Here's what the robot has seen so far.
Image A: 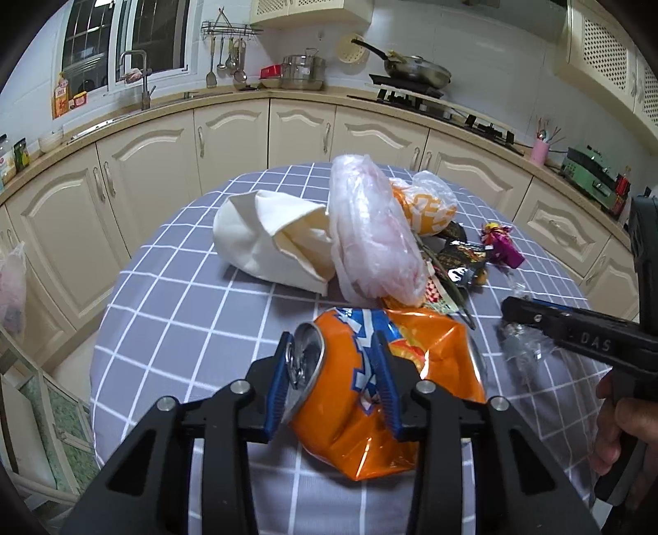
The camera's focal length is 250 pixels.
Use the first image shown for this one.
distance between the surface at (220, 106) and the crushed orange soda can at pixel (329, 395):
121.1 centimeters
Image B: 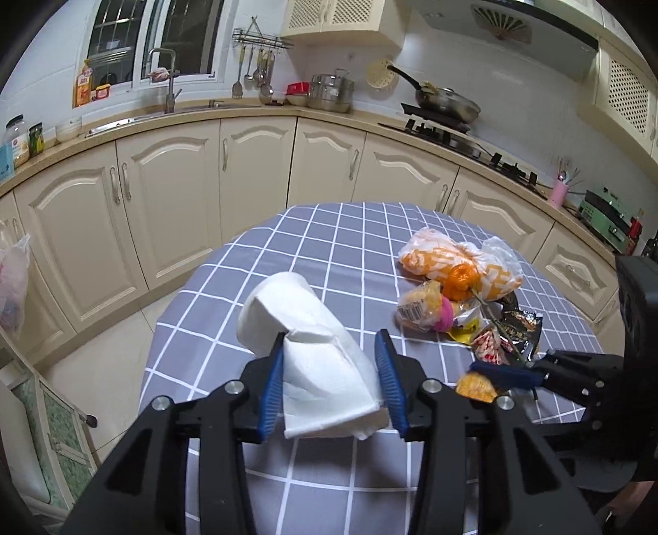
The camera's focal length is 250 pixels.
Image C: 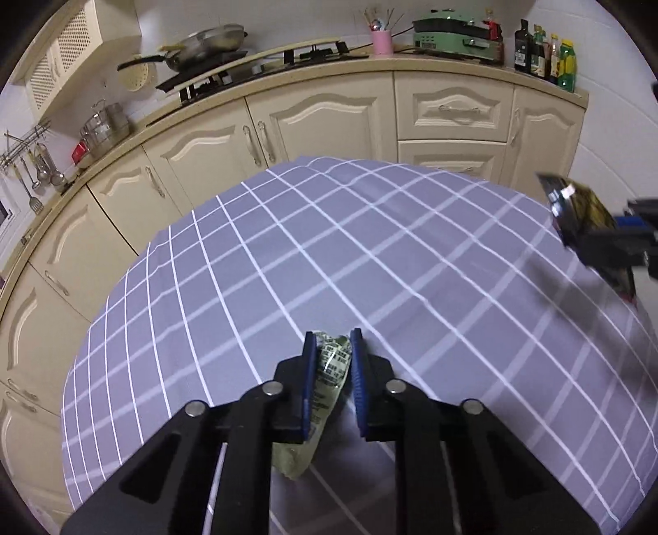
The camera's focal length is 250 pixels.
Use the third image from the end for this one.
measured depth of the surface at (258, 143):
115.3 centimeters
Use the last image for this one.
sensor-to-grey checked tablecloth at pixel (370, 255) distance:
16.8 centimeters
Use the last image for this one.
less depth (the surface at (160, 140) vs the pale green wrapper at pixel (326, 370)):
the pale green wrapper at pixel (326, 370)
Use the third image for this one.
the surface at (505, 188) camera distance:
19.6 centimeters
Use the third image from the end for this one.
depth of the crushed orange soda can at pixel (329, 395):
9.6 centimeters
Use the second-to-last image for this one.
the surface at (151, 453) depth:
4.2 centimeters
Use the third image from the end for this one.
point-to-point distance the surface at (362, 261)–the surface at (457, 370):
7.9 centimeters
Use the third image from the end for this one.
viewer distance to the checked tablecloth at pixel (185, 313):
16.0 centimeters
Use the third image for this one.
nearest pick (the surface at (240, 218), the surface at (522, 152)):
the surface at (240, 218)
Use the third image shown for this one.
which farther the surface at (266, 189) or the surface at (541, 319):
the surface at (266, 189)
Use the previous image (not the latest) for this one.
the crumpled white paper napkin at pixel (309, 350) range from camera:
10.3 centimeters
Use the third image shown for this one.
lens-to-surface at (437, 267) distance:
15.2 centimeters
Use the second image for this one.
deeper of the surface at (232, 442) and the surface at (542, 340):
the surface at (542, 340)
